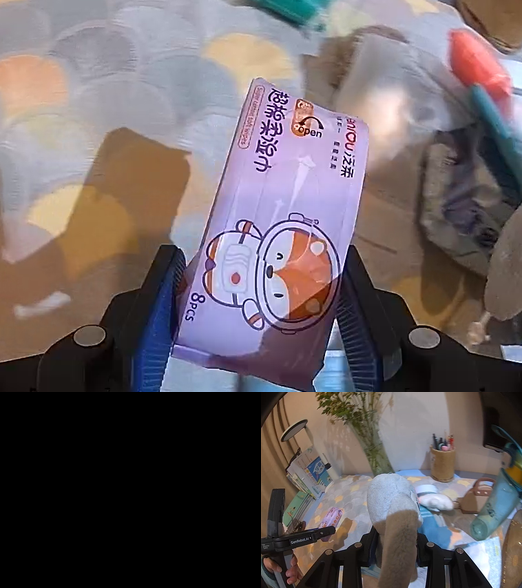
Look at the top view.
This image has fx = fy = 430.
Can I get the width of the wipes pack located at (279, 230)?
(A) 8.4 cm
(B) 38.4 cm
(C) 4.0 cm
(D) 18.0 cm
(C) 4.0 cm
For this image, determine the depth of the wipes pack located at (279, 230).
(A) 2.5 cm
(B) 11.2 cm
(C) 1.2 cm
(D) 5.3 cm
(B) 11.2 cm
